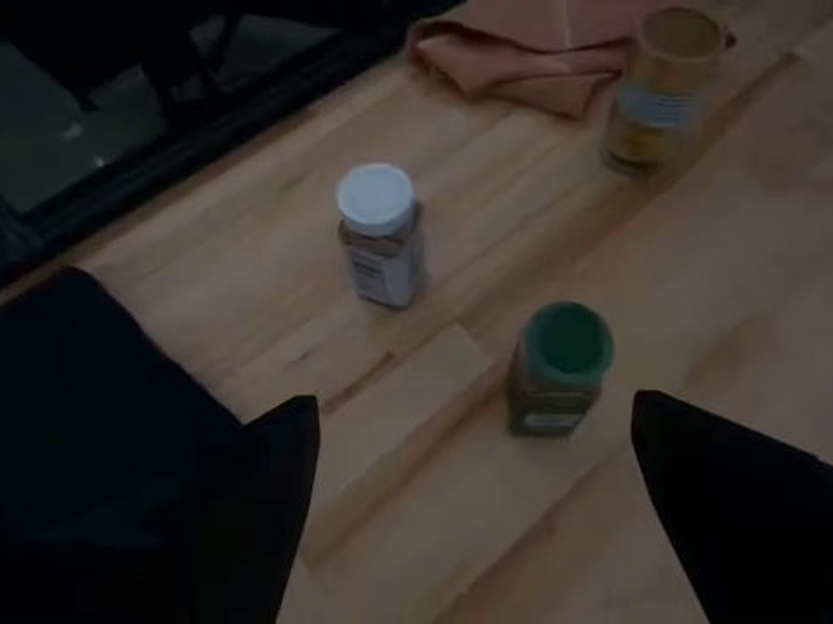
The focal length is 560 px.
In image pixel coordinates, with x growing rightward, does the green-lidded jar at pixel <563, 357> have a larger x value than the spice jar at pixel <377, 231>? Yes
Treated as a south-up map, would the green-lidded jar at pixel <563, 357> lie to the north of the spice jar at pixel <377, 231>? Yes
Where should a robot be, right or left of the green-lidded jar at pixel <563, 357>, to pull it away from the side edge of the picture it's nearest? Left
